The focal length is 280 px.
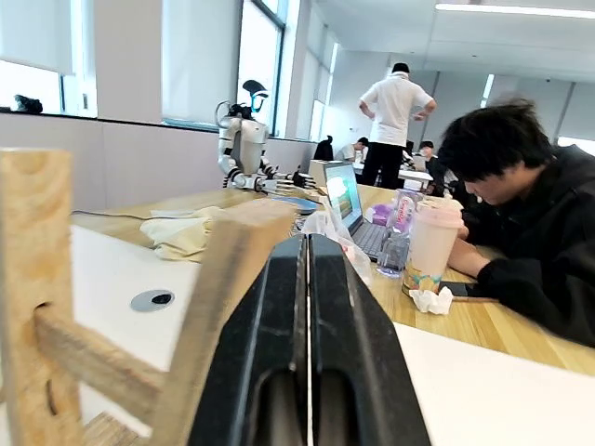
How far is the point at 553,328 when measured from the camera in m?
0.480

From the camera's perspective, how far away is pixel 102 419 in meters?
0.226

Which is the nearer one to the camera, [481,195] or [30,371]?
[30,371]

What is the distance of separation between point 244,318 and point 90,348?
0.427 feet

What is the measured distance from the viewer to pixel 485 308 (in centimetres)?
54.4

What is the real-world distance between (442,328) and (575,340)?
0.223m

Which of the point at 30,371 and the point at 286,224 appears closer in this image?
the point at 286,224

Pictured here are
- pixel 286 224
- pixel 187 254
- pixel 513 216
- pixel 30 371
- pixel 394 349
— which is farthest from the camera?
pixel 513 216

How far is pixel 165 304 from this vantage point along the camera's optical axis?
16.89 inches

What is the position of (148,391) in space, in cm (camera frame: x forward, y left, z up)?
(13.0, 7.2, -7.3)

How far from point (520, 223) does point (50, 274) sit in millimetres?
883

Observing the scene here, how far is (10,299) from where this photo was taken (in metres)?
0.143

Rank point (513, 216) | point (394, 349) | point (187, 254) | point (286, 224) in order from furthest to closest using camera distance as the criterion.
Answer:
point (513, 216) → point (187, 254) → point (286, 224) → point (394, 349)

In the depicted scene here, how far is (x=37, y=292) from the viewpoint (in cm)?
15.4

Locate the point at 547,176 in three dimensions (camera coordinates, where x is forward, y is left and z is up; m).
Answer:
(0.661, -0.573, 0.133)

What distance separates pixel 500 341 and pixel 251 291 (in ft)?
1.742

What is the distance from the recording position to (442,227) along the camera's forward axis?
1.616 ft

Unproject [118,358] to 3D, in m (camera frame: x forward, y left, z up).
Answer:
(0.139, 0.091, -0.062)

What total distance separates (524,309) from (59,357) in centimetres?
66.2

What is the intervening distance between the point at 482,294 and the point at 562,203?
257 mm

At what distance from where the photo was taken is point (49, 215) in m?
0.151

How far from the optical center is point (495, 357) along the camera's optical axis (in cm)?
39.8

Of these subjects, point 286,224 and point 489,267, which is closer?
point 286,224
